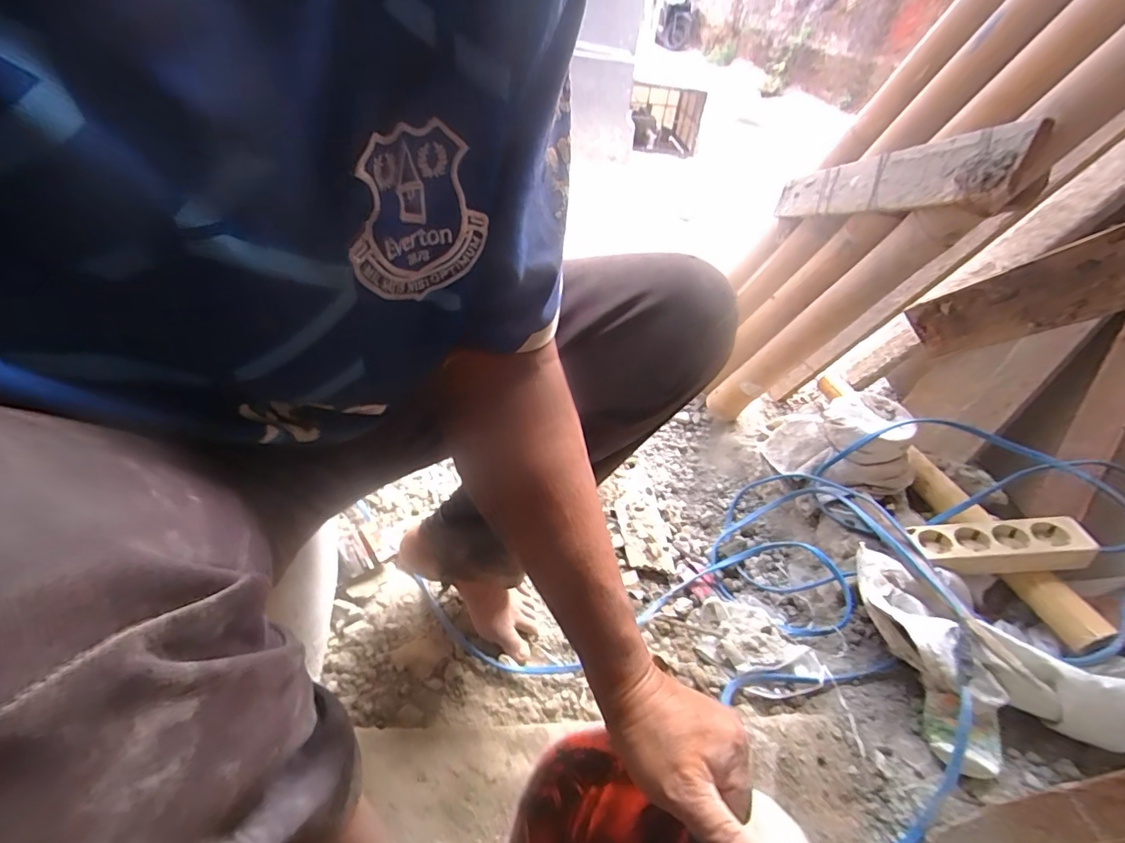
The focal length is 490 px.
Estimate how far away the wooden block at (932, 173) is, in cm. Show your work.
Endpoints: (774, 212), (1044, 146)
Physical span: about 41.5 cm
Span in pixels = sqrt((1044 - 774)^2 + (212 - 146)^2) = 278 px
Distance = focal length * physical span / span in pixels = 490 * 41.5 / 278 = 73.1 cm
